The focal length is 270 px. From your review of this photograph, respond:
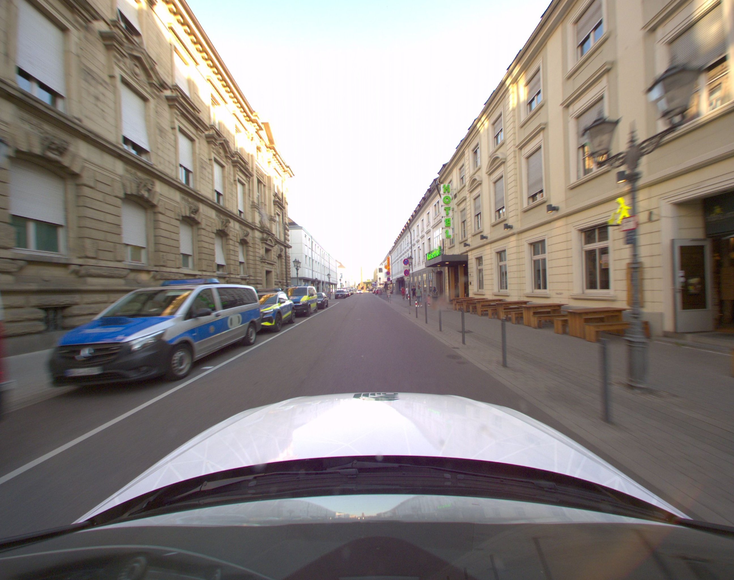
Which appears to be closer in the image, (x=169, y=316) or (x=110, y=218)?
(x=169, y=316)

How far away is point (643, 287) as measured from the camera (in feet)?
24.3

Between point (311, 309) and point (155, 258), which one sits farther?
point (311, 309)

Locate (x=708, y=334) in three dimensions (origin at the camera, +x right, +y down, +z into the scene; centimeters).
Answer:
(756, 101, 617)

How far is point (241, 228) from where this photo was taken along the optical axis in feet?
73.4

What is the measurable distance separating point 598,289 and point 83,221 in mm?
18037

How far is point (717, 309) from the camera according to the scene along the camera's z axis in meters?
7.24

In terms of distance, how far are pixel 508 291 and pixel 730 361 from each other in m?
10.0

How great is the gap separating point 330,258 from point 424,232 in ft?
160

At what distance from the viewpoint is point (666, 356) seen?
551 cm

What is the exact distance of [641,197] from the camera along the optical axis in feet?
24.1

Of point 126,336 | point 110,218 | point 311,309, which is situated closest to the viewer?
point 126,336

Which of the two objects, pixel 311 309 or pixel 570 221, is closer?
pixel 570 221

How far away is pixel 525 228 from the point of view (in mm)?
12508

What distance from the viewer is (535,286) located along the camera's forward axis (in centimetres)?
1253

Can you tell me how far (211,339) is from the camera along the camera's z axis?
6217 mm

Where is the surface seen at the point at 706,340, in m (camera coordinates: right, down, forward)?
(7.37, 1.14, 6.06)

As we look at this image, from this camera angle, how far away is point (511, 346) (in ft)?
23.4

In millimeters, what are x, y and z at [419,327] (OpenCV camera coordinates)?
(1864, 1521, 10735)

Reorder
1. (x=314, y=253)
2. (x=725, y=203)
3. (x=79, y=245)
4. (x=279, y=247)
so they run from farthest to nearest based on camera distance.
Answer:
(x=314, y=253)
(x=279, y=247)
(x=79, y=245)
(x=725, y=203)

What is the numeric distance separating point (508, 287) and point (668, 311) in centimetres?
736

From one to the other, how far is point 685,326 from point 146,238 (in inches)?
776

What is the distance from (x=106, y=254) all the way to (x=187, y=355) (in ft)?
28.6
